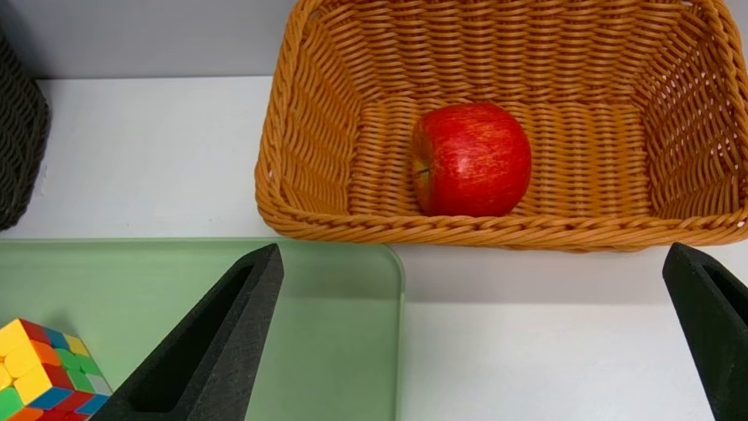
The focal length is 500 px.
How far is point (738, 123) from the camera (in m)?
0.295
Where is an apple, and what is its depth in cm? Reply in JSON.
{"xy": [471, 157], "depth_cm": 29.7}
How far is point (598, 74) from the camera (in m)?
0.382
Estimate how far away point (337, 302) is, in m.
0.360
